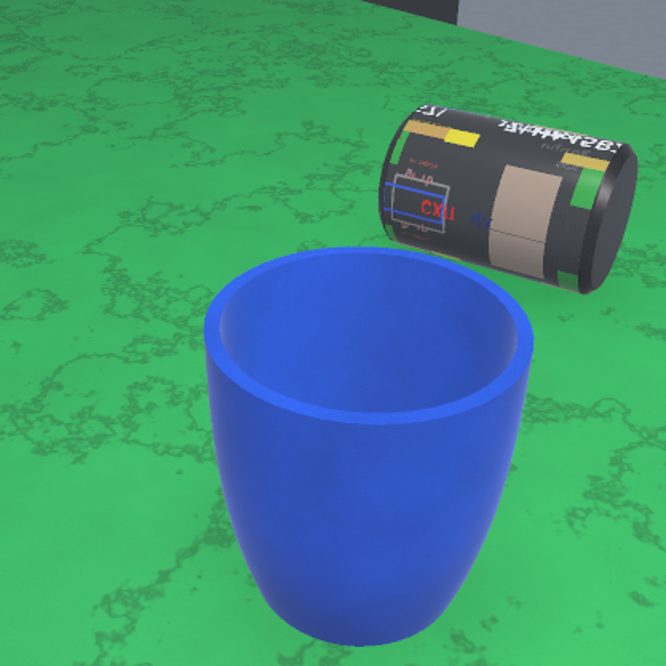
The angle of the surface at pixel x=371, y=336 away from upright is 3°.
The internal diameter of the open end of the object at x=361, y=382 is 8.1 centimeters.
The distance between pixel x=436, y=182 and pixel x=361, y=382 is 15.8 centimeters.
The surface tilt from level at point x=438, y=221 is 84°.
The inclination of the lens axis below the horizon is 33°.
